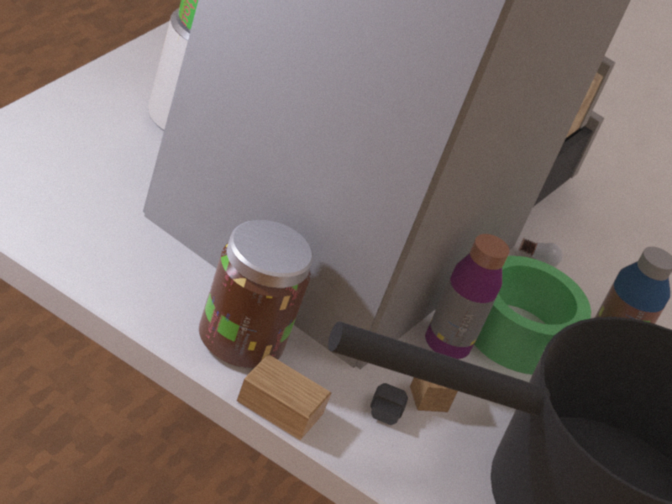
Width across the plug, please. Measure in inches.
1.0
Can you tell whether the block at <284, 396> is broader than 3 inches?
no
Not the pixel distance, the real one: how far is the bottle at <468, 298> from the plug at <388, 403>, in inches?
4.6
What's the distance from my viewpoint to the bottle at <468, 298>, in inches?
47.6
the block at <284, 396> vs the roll of tape, which is further away
roll of tape
camera to the plug distance pls
Measure in inches.
45.7
